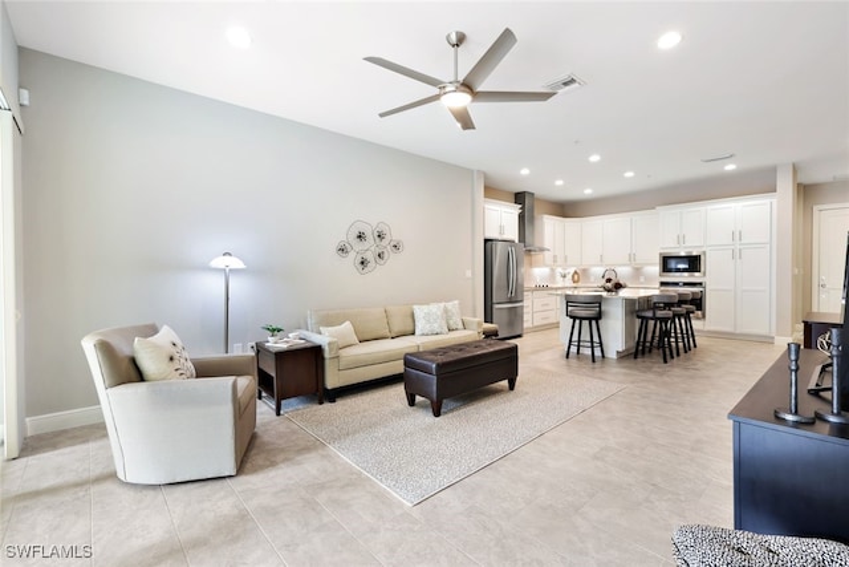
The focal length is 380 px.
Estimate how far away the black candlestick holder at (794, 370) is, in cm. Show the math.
Edges: (787, 343), (804, 424)
Real size ≈ 29.5 cm
Apparent size = √((804 - 787)² + (424 - 343)²) = 83 px
Depth = focal length · real size / apparent size = 380 · 29.5 / 83 = 135.1 cm
